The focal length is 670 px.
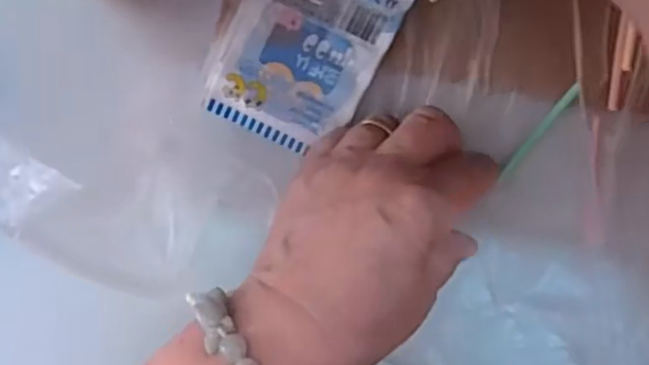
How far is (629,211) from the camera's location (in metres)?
0.333

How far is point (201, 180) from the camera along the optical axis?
32.3 centimetres

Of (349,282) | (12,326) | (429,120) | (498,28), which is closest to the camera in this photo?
(349,282)

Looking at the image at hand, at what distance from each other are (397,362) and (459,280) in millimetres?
51

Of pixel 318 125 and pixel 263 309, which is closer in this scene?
pixel 263 309

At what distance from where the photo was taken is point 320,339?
0.827 ft

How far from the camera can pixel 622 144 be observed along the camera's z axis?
325 mm

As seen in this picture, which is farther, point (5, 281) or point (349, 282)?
point (5, 281)

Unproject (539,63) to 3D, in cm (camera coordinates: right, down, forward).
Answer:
(10.6, -5.9, 32.8)

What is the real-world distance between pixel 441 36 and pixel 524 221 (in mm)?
102

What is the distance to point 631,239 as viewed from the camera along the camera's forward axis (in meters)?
0.335

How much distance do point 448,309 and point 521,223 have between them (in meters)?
0.056

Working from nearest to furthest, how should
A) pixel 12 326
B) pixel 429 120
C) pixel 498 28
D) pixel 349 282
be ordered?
pixel 349 282 → pixel 429 120 → pixel 498 28 → pixel 12 326

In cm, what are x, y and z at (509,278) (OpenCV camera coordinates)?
(9.3, 4.8, 34.1)

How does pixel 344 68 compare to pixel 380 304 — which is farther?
pixel 344 68

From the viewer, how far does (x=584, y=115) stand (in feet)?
1.074

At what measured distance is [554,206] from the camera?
0.338 m

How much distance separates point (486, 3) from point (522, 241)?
0.119m

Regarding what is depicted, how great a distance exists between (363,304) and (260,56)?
5.14 inches

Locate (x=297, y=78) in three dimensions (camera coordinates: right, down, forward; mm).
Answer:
(-13, -51, 322)

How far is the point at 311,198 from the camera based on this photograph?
0.926 feet

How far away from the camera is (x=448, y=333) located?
1.110ft

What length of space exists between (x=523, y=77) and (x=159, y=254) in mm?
196
